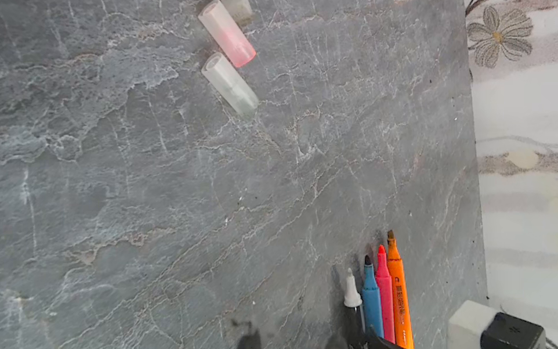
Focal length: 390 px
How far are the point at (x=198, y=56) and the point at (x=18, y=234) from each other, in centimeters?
11.6 centimeters
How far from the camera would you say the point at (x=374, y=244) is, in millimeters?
365 millimeters
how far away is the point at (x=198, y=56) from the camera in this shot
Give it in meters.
0.214 meters
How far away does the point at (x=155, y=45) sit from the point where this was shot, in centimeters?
19.4 centimeters
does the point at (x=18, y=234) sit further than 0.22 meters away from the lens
no
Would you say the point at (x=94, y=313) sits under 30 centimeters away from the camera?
yes
